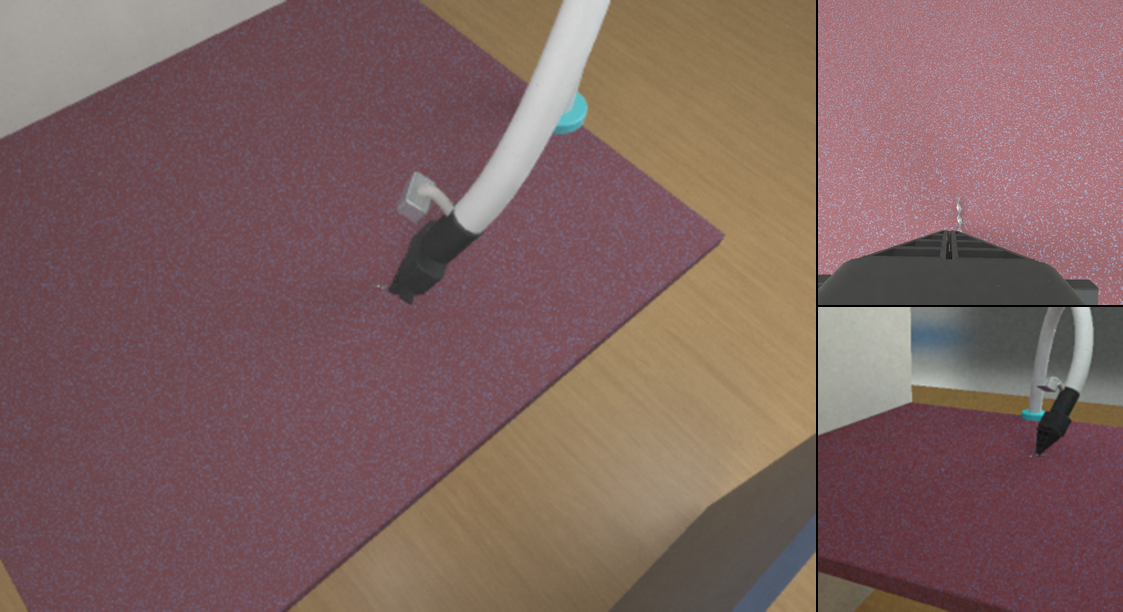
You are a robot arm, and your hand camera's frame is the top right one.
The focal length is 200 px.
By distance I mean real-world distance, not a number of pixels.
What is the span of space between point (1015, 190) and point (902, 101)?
152mm

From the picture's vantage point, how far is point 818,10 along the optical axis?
0.344 meters

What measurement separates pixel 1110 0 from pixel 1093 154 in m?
0.225

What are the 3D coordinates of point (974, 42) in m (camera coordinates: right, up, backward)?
(0.004, 0.138, -0.255)

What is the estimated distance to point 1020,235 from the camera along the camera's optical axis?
14.7cm

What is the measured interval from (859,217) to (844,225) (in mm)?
14

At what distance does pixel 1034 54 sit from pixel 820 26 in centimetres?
34.7

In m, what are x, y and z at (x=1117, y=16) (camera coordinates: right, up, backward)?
(0.169, 0.158, -0.252)

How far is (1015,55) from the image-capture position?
0.236 metres

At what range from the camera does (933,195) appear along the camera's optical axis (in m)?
0.165

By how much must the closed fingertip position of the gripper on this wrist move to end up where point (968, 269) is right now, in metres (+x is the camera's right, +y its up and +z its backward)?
(0.014, 0.018, 0.072)

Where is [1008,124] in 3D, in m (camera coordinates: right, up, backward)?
(0.035, 0.025, -0.192)

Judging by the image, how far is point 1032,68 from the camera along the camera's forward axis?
0.224m

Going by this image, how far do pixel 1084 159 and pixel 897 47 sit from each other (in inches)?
10.22

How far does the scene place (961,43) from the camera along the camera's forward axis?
257 mm

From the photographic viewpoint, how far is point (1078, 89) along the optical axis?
0.205 m

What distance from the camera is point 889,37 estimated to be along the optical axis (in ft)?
0.918

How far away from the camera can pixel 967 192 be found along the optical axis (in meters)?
0.165

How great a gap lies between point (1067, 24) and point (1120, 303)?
27.3 cm
